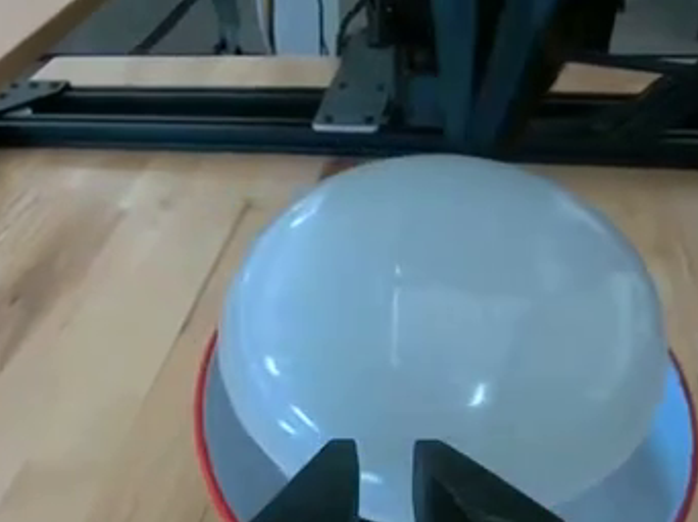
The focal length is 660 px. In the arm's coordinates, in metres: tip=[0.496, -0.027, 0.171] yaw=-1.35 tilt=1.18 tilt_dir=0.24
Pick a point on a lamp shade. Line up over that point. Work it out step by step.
Lamp shade: at (443, 327)
Spot straight below the gripper: (386, 514)
Gap right in the picture ≈ 0.014 m
Gap up in the picture ≈ 0.037 m
Picture right, in the arm's axes = (cos(yaw), sin(yaw)) = (cos(-1.35), sin(-1.35)) = (0.219, -0.976)
Picture up, in the arm's axes = (-sin(yaw), cos(yaw)) = (0.976, 0.219)
Move = gap right × picture right + gap up × picture up = 0.014 × (0.219, -0.976) + 0.037 × (0.976, 0.219) = (0.039, -0.006) m
Target = tip + move = (0.496, -0.027) + (0.039, -0.006) = (0.535, -0.033) m
Distance to move = √(0.039² + (-0.006)²) = 0.039 m
Lined up already (within 0.02 m)? 0.039 ≥ 0.02, so no
